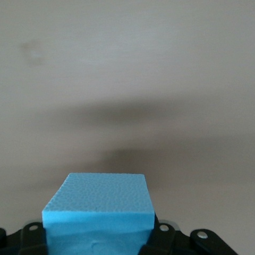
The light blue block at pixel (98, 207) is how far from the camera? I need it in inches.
It's roughly 4.3 in from the lens.
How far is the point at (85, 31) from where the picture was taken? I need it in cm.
22.7 cm or so.
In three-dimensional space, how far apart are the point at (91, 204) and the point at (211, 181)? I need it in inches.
It comes to 8.3 in.
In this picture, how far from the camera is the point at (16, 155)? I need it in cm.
26.0 cm, roughly.
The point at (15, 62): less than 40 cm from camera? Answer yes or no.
Yes
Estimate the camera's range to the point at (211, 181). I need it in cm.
27.7 cm or so.
